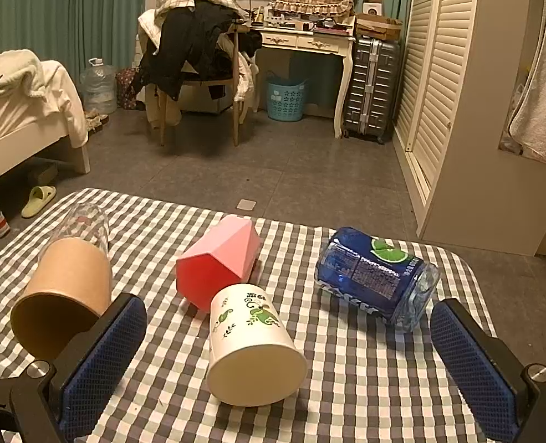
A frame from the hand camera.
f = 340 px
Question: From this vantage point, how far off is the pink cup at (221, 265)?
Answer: Around 28.3 cm

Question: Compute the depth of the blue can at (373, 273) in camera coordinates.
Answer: Around 29.2 cm

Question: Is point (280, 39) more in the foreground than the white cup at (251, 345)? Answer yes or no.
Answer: No

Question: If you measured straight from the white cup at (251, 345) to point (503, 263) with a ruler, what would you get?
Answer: Around 139.8 cm

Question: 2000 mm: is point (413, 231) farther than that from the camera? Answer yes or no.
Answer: No

